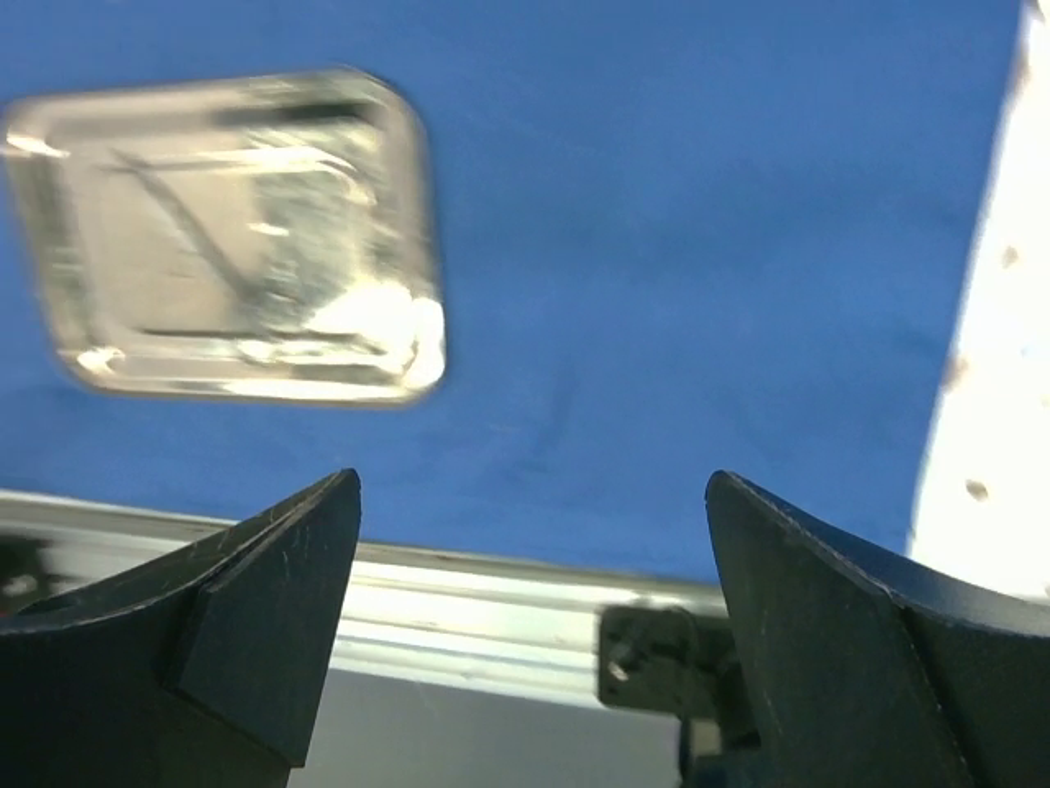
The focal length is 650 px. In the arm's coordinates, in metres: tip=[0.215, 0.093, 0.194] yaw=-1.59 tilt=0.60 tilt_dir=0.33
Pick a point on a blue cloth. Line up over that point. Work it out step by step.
Blue cloth: at (709, 204)
Going straight down, the gripper lands at: (620, 330)
Error right in the picture ≈ 0.037 m
Error up in the picture ≈ 0.059 m
Picture right, in the arm's axes = (cos(yaw), sin(yaw)) = (cos(-1.59), sin(-1.59)) = (-0.019, -1.000)
Picture up, in the arm's axes = (-sin(yaw), cos(yaw)) = (1.000, -0.019)
Move = error right × picture right + error up × picture up = 0.037 × (-0.019, -1.000) + 0.059 × (1.000, -0.019) = (0.058, -0.038) m
Goal = tip + move = (0.215, 0.093) + (0.058, -0.038) = (0.273, 0.055) m
Length of the move = √(0.058² + (-0.038)²) = 0.069 m
Lined up to begin with (within 0.02 m)? 0.069 ≥ 0.02, so no
